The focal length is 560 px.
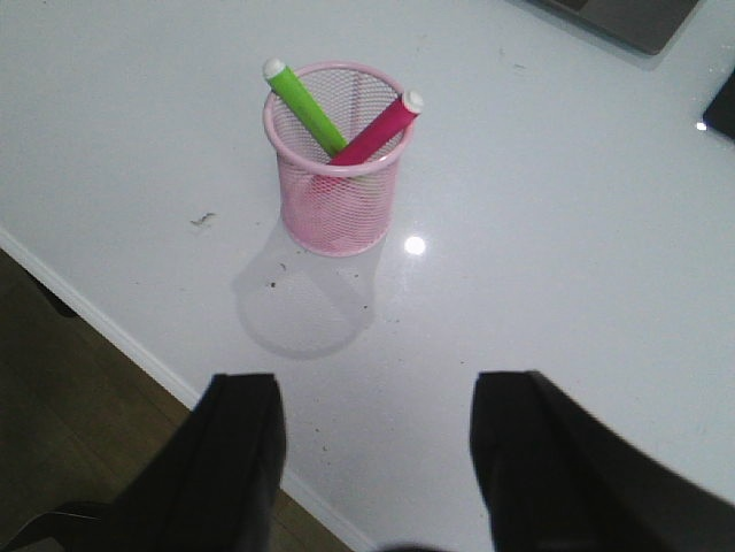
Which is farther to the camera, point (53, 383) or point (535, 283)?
point (53, 383)

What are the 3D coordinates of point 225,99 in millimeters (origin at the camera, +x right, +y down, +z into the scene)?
(-114, -135, 470)

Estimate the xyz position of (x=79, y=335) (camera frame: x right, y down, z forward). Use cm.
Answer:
(-58.8, 15.0, 117.9)

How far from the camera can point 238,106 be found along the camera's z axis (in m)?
0.468

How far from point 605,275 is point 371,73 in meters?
0.217

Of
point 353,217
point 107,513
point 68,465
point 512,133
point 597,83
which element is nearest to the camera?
point 107,513

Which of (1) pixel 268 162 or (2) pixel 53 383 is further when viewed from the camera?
(2) pixel 53 383

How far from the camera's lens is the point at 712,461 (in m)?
0.344

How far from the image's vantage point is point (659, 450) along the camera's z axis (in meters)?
0.346

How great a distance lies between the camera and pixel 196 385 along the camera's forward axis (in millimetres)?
350

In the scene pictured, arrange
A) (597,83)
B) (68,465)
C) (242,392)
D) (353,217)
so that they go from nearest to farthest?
(242,392)
(353,217)
(597,83)
(68,465)

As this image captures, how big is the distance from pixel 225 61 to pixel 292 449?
335 mm

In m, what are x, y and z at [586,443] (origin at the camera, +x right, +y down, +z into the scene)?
(0.035, 0.028, 0.089)

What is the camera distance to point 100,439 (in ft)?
3.540

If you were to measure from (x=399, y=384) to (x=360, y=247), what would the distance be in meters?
0.099

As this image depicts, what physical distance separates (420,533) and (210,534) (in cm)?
27.0

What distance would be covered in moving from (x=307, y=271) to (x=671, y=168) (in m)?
0.306

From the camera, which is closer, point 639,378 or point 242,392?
point 242,392

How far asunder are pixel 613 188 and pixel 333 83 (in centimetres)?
23.8

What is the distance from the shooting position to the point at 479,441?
0.362 feet

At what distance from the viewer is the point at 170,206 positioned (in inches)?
16.31

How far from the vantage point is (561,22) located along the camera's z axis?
21.42 inches

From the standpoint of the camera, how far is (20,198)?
410 millimetres
